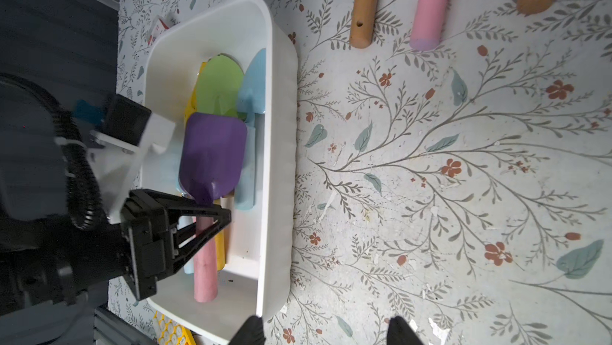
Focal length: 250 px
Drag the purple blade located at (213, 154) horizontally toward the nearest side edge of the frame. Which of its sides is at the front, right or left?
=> left
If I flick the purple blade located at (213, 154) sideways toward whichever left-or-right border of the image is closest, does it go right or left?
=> left
